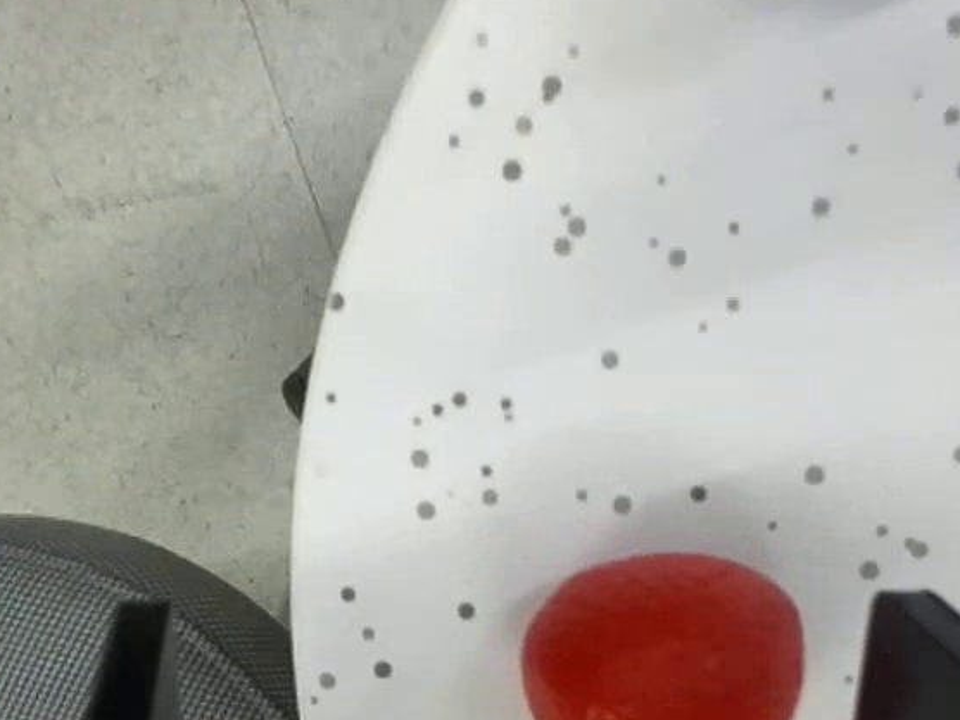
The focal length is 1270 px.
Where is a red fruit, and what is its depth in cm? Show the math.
Pixel: (660, 660)
Endpoints: (525, 683), (800, 683)
Apparent size = 800 - 525 = 275 px
True size: about 4.4 cm
Depth = focal length * true size / apparent size = 1270 * 4.4 / 275 = 20.3 cm
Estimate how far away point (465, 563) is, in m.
0.23
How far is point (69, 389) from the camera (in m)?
0.82
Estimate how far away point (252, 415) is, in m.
0.80
